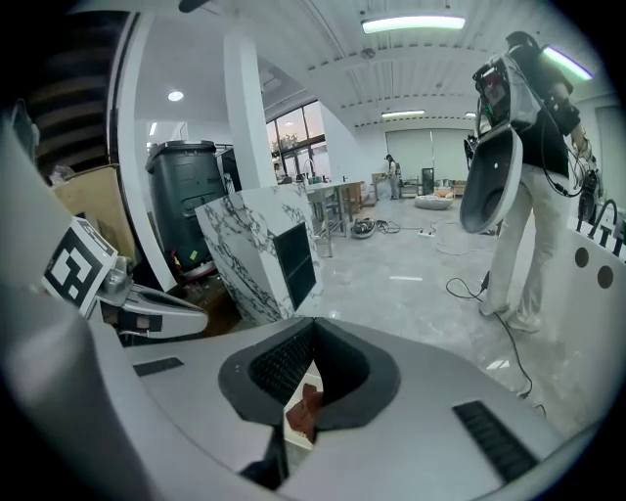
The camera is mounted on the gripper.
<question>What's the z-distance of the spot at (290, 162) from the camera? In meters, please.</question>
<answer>Around 6.323 meters</answer>
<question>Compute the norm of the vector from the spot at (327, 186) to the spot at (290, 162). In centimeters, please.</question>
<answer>Around 591.9 centimeters</answer>
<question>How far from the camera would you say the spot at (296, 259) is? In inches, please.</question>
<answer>Around 30.6 inches</answer>
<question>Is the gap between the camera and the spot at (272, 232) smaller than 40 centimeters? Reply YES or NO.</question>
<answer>NO</answer>
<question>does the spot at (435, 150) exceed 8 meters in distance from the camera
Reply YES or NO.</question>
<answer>NO</answer>
